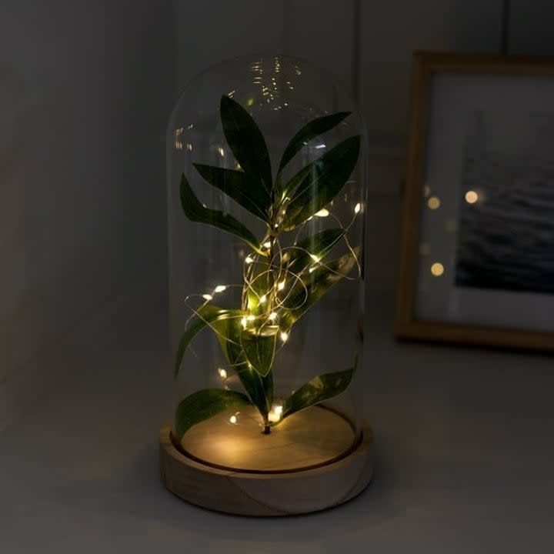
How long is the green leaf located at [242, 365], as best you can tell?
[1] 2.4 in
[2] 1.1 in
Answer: [1] 2.4 in
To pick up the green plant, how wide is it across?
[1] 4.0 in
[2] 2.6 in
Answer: [1] 4.0 in
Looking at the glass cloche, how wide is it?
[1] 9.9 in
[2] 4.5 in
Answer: [2] 4.5 in
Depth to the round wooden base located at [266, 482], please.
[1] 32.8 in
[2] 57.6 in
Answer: [1] 32.8 in
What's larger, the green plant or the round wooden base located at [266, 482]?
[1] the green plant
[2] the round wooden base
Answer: [1] the green plant
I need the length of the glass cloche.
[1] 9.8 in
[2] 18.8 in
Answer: [1] 9.8 in
